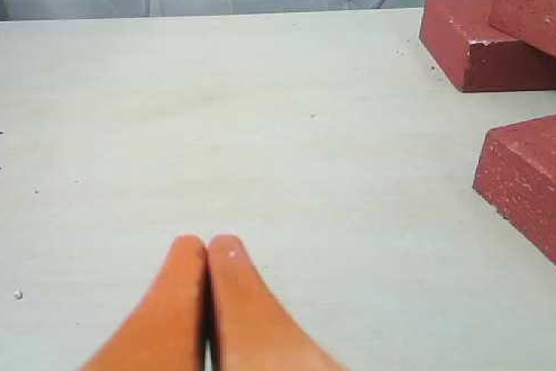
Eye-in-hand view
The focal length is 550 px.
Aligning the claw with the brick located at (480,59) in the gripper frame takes 9.3 inches right and 1.4 inches down.
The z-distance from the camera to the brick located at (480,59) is 18.6 inches.
